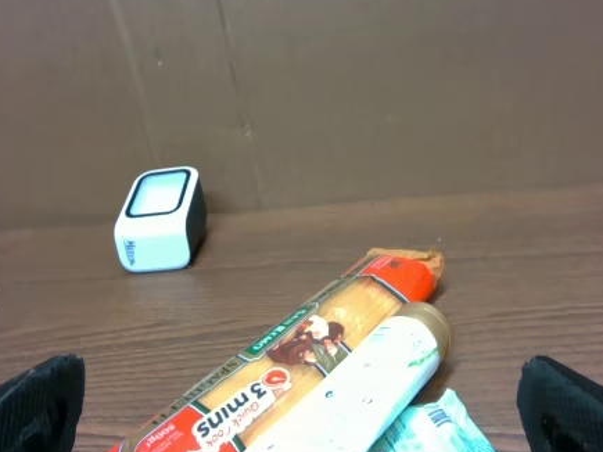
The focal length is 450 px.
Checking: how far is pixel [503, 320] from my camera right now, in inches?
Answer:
In this image, the depth of pixel [503, 320] is roughly 14.6 inches.
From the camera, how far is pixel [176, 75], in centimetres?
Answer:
The camera is separated from pixel [176, 75] by 60.6 centimetres.
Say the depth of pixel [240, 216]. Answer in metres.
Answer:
In this image, the depth of pixel [240, 216] is roughly 0.650 metres.
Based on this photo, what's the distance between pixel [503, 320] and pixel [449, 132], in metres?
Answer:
The direct distance between pixel [503, 320] and pixel [449, 132] works out to 0.287 metres.
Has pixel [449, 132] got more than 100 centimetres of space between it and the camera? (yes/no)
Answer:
no
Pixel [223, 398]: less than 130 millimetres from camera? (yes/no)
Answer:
no
